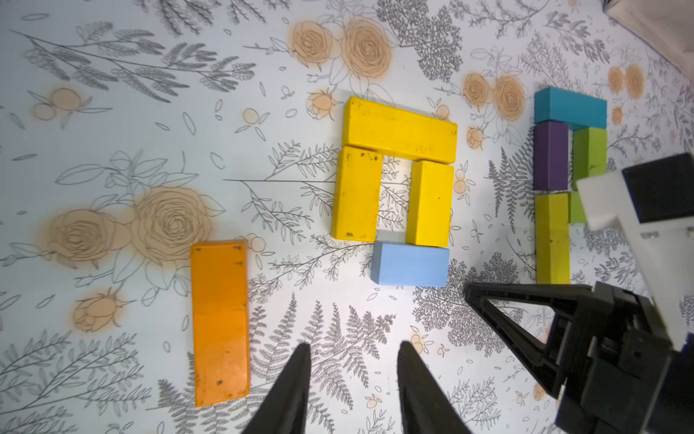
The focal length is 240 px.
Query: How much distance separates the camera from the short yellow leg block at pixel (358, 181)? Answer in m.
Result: 0.166 metres or so.
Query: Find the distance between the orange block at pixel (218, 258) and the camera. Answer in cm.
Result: Its depth is about 14.0 centimetres.
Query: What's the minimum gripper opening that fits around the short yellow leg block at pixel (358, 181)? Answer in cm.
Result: 3.1 centimetres wide.
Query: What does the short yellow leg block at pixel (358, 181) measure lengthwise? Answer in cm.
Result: 5.9 centimetres end to end.
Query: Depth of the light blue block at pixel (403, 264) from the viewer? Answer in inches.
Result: 7.0 inches.
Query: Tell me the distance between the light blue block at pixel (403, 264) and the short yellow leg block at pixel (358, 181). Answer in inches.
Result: Best guess: 2.6 inches.
